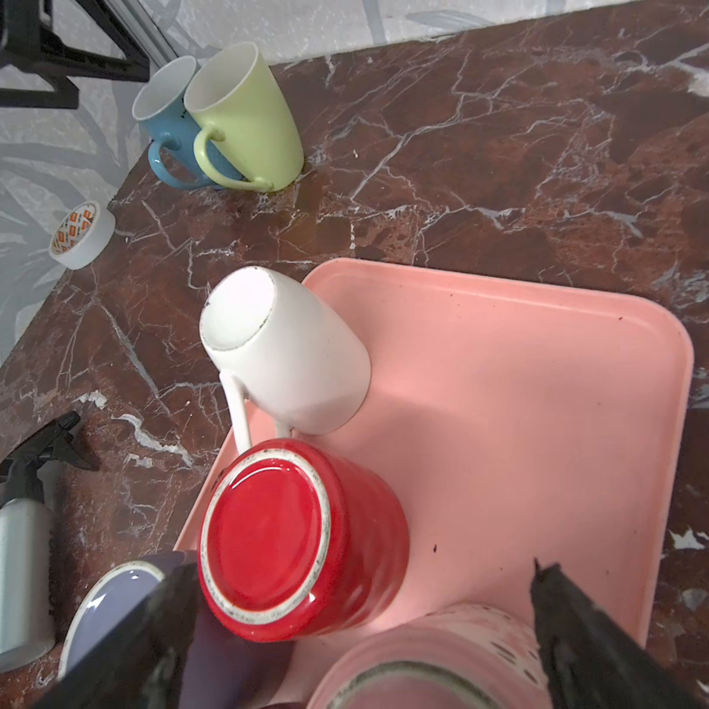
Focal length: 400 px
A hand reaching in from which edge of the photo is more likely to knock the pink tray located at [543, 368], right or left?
right

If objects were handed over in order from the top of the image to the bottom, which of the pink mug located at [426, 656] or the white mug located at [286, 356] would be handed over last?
the pink mug

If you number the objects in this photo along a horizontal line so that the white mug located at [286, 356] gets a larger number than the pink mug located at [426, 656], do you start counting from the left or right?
right

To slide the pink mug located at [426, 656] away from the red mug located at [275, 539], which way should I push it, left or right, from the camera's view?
right

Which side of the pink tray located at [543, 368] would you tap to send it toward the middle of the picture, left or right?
right

